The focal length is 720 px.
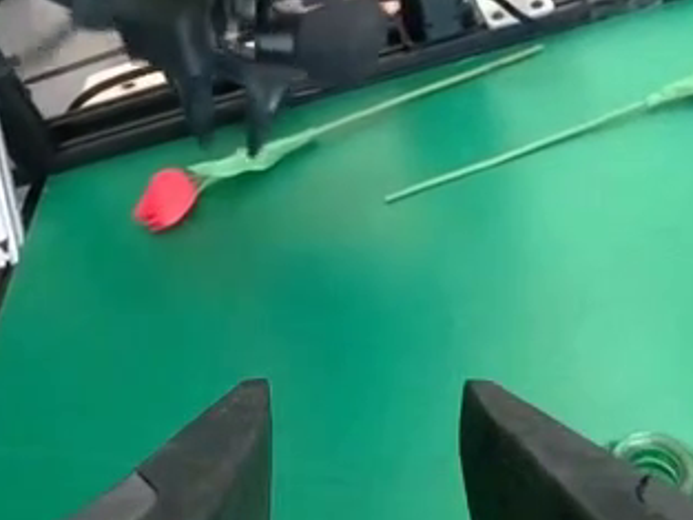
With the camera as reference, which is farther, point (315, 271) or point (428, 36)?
point (428, 36)

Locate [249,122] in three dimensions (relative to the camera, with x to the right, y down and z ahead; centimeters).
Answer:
(-6.0, -8.3, 43.9)

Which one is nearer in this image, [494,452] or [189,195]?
[494,452]

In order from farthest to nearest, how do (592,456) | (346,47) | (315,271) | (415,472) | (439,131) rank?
(439,131)
(315,271)
(346,47)
(415,472)
(592,456)

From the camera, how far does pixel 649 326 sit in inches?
14.39

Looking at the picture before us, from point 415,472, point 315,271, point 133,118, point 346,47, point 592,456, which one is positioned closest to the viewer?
point 592,456

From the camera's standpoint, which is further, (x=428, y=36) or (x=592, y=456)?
(x=428, y=36)

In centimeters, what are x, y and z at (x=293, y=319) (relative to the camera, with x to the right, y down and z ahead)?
(-3.3, 3.6, 43.0)

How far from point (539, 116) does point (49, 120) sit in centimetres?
44.3

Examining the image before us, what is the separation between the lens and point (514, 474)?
0.083 meters

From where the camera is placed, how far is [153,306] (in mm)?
471

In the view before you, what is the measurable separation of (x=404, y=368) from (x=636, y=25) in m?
0.338

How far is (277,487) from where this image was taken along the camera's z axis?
0.351 m

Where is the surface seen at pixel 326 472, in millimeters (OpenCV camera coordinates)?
(-10, 105, 350)

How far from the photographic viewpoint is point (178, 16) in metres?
0.353

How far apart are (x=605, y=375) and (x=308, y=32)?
0.233 m

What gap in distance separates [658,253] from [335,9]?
0.218 metres

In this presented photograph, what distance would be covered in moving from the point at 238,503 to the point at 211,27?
326 mm

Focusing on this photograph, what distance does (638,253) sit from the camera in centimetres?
40.1

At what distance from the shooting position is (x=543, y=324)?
38.2 centimetres

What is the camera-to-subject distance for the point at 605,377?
1.152 ft

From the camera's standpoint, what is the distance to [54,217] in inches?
22.74

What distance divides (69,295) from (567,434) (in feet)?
1.551
